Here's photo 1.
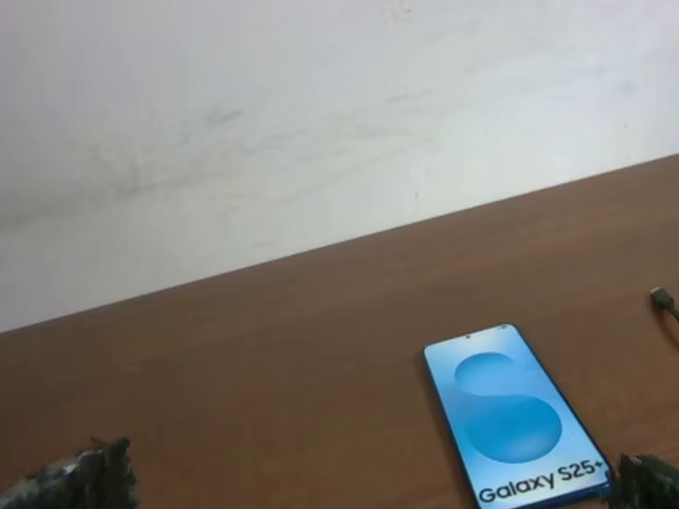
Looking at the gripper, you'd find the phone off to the right in this shot.
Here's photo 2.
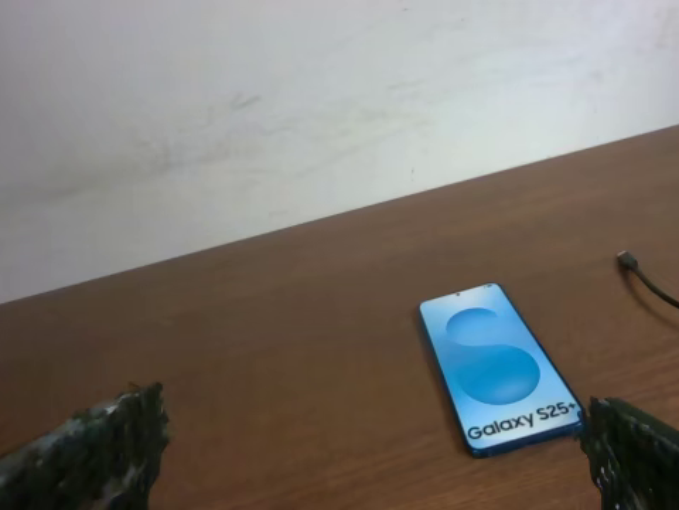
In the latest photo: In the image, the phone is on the right.
